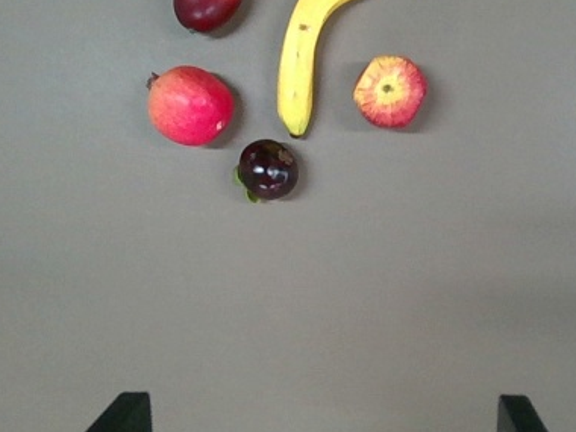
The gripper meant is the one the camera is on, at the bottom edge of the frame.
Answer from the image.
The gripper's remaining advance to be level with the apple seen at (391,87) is 39.0 cm.
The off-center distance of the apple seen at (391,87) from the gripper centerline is 3.8 cm to the right.
